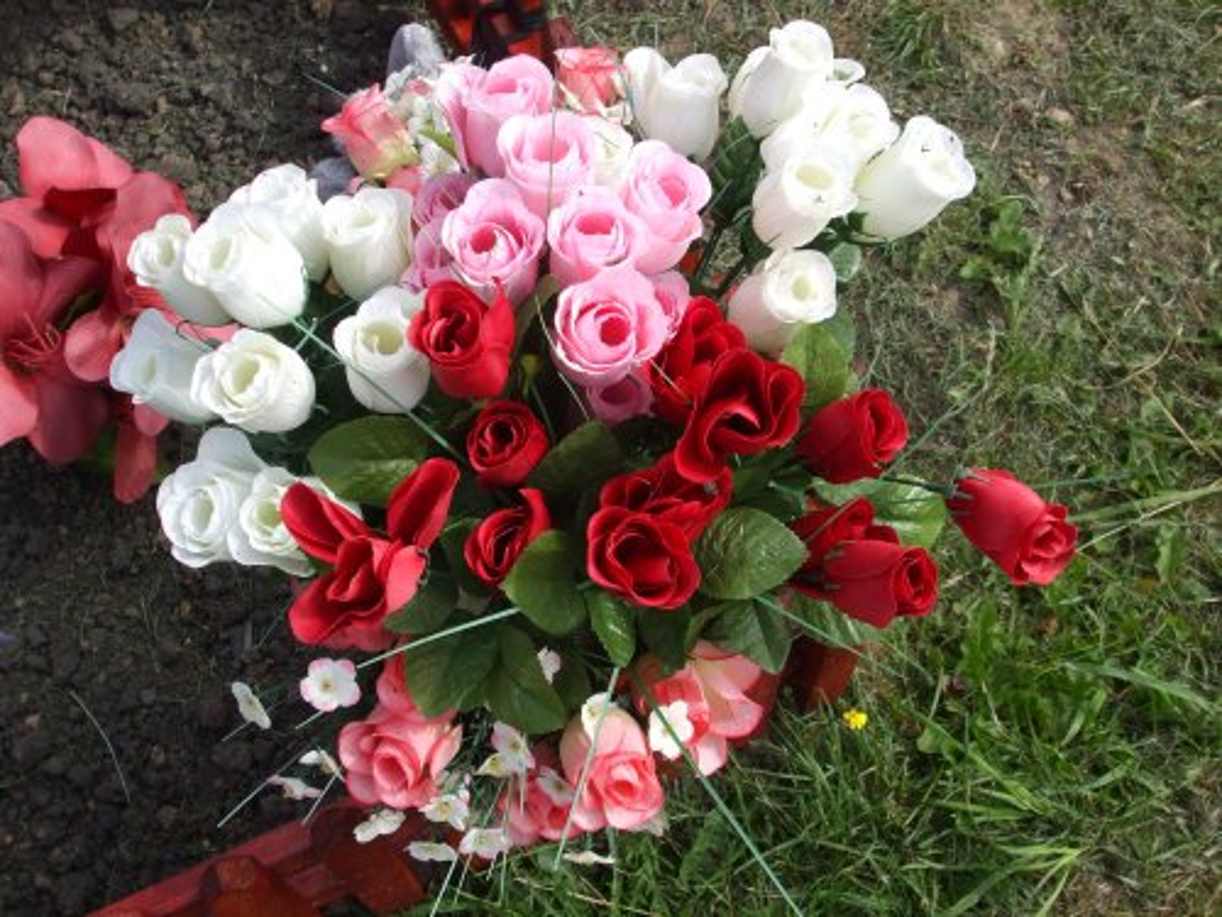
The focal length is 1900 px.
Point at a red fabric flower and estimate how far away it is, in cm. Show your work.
Location: (365, 558)
Edges: (299, 639), (443, 460)
Apparent size = √((443 - 299)² + (639 - 460)²) = 230 px
True size ≈ 8.3 cm
Distance from the camera = focal length × true size / apparent size = 1900 × 8.3 / 230 = 68.6 cm
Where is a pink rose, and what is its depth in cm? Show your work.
Location: (665, 201)
Edges: (658, 140), (673, 265)
Apparent size = √((673 - 658)² + (265 - 140)²) = 126 px
True size ≈ 5.0 cm
Distance from the camera = focal length × true size / apparent size = 1900 × 5.0 / 126 = 75.4 cm
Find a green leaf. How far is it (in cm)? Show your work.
Location: (895, 507)
Edges: (817, 482), (944, 524)
Apparent size = √((944 - 817)² + (524 - 482)²) = 134 px
True size ≈ 6.0 cm
Distance from the camera = focal length × true size / apparent size = 1900 × 6.0 / 134 = 85.1 cm
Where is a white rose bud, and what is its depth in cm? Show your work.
Location: (206, 497)
Edges: (182, 561), (235, 431)
Apparent size = √((235 - 182)² + (561 - 431)²) = 140 px
True size ≈ 5.6 cm
Distance from the camera = focal length × true size / apparent size = 1900 × 5.6 / 140 = 76.0 cm
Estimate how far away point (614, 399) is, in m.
0.781
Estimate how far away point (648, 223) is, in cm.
74.9
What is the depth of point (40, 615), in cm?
109.6
